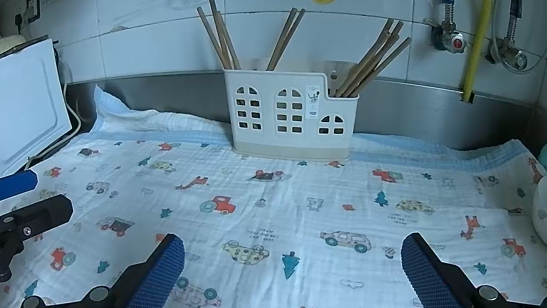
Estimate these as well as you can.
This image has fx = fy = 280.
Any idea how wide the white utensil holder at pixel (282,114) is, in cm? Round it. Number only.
19
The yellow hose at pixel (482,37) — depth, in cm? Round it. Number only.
36
